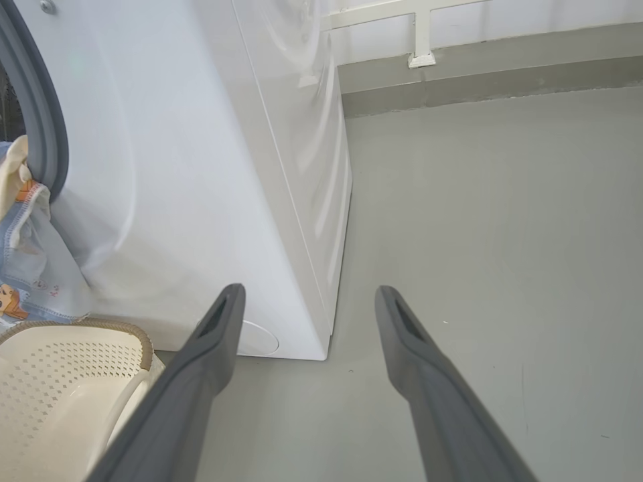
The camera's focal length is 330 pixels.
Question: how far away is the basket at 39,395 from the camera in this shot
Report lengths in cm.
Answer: Roughly 45.2 centimetres.

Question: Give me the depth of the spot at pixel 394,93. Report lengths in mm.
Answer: Roughly 816 millimetres.

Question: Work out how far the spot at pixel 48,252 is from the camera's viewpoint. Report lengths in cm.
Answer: Roughly 29.5 centimetres.

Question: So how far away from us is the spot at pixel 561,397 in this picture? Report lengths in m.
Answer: Roughly 0.361 metres.

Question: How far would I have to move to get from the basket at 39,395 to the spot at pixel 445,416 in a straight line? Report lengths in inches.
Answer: Roughly 24.4 inches.

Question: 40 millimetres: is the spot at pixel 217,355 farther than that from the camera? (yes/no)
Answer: Yes.

